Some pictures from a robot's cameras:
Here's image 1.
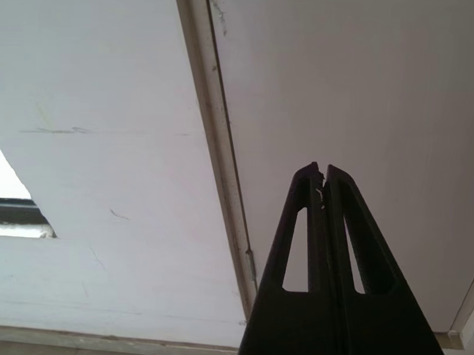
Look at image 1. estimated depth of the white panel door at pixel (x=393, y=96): 56.3 centimetres.
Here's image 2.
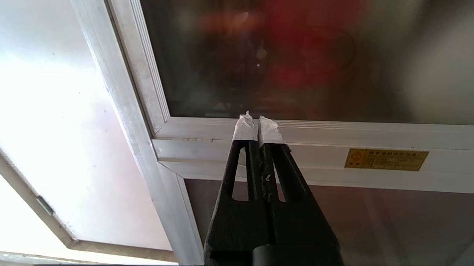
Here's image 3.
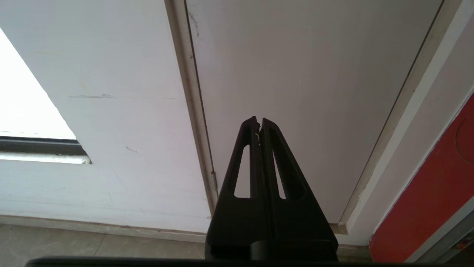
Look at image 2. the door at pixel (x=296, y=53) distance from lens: 27.5 centimetres.
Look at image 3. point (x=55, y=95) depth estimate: 66.9 centimetres.
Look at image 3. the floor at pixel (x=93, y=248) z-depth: 117.0 centimetres.
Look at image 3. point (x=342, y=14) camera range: 49.0 centimetres.
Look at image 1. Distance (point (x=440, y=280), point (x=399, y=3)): 60.8 centimetres.
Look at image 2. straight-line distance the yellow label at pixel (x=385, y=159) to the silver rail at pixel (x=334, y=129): 7.8 centimetres.
